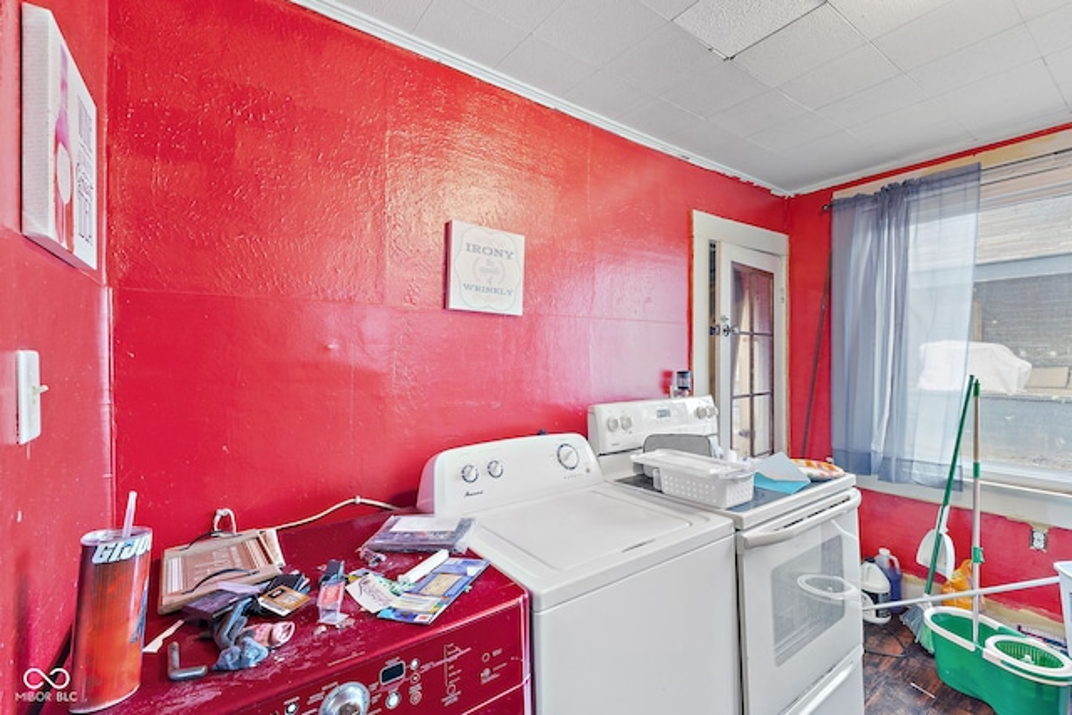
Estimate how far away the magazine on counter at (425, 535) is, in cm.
116.4
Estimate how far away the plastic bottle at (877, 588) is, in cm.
249.0
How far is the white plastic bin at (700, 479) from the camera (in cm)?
141.0
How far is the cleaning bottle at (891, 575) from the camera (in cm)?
255.7
